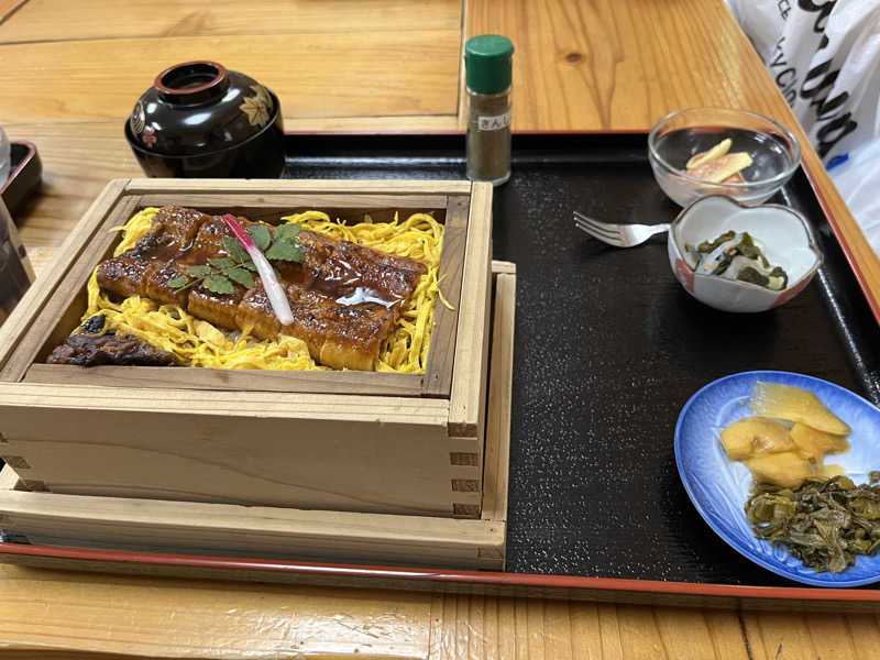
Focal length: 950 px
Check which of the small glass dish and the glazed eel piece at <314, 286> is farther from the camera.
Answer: small glass dish
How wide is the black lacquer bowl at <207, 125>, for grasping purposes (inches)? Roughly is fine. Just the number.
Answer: 4
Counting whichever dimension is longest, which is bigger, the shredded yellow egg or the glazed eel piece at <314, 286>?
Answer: shredded yellow egg
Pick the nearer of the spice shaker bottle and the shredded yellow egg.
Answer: shredded yellow egg
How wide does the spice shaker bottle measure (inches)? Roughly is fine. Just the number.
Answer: 1
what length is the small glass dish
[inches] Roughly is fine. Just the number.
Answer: 4
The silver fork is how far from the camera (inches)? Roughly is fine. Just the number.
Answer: 23
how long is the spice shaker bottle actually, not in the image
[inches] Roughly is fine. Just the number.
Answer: 4
